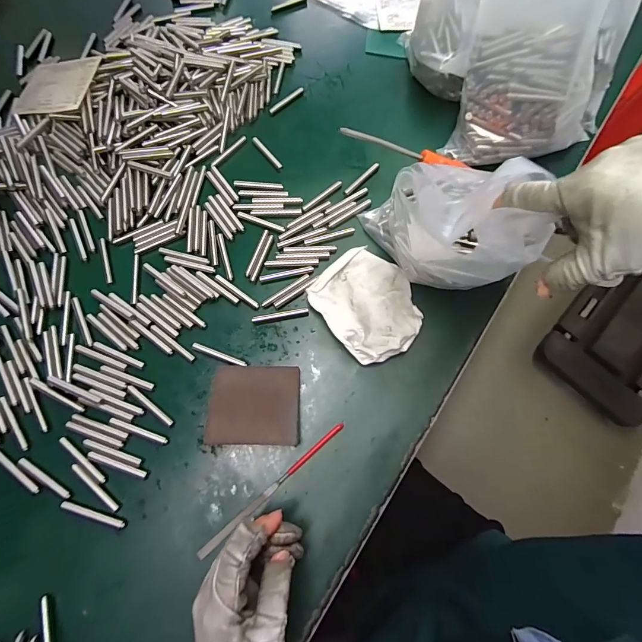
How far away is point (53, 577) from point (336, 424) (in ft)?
0.88

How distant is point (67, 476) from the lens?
13.50 inches

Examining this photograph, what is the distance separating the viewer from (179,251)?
41.0 cm

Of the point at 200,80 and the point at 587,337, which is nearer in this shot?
the point at 200,80

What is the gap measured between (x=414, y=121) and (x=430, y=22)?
4.14 inches

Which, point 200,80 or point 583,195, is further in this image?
point 200,80

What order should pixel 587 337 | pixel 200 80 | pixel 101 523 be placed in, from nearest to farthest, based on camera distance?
pixel 101 523
pixel 200 80
pixel 587 337

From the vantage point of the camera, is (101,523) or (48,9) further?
(48,9)

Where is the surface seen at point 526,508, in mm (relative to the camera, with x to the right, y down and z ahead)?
(579, 527, 1073)

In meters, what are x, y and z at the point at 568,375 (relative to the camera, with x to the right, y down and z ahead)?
(0.740, 0.160, 1.111)

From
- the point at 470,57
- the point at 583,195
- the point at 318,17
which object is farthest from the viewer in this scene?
the point at 318,17

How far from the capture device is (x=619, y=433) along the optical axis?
1104 mm

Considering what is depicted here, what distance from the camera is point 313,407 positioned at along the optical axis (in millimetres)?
366

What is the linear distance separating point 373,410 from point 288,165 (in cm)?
30.6

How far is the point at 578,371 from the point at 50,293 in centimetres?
127.5

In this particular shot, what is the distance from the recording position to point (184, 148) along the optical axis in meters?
0.45

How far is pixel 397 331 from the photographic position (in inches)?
13.94

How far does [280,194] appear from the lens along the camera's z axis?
16.91 inches

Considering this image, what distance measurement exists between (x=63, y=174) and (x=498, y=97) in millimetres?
514

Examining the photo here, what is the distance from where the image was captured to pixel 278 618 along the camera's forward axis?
10.39 inches

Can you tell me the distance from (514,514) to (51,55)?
1.43 meters

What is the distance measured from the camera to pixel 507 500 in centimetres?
108.4

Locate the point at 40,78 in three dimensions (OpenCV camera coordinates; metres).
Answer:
(-0.379, -0.328, 0.485)
